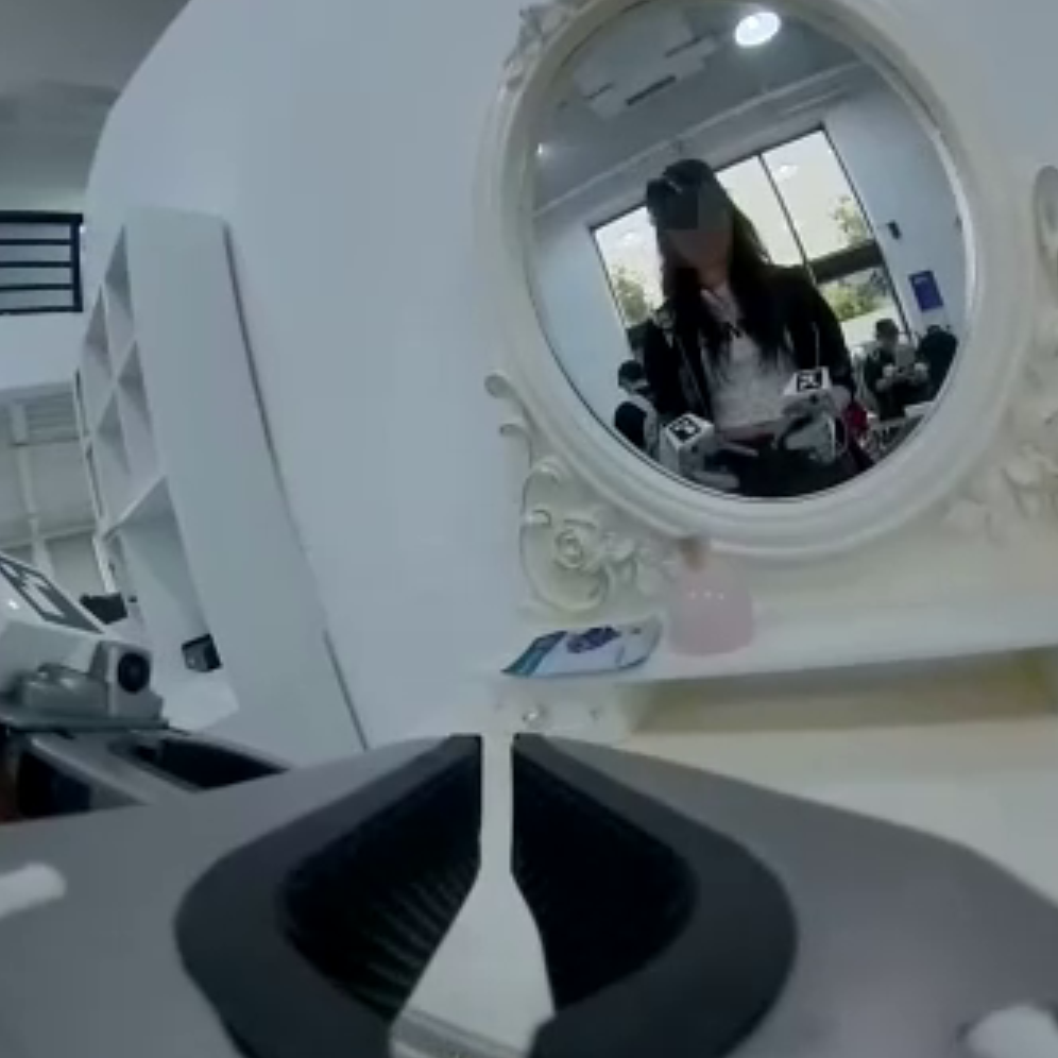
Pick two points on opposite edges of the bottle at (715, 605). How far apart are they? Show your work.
Actual span: about 7.3 cm
Edges: (667, 605), (750, 605)
Apparent span = 750 - 667 = 83 px
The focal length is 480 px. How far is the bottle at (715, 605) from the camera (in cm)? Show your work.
Depth = focal length * actual span / apparent span = 480 * 7.3 / 83 = 42.2 cm
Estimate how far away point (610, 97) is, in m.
0.445
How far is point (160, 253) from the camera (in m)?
0.910
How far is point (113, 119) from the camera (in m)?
1.857
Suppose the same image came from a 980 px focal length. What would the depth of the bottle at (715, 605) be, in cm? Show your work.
Depth = focal length * actual span / apparent span = 980 * 7.3 / 83 = 86.2 cm
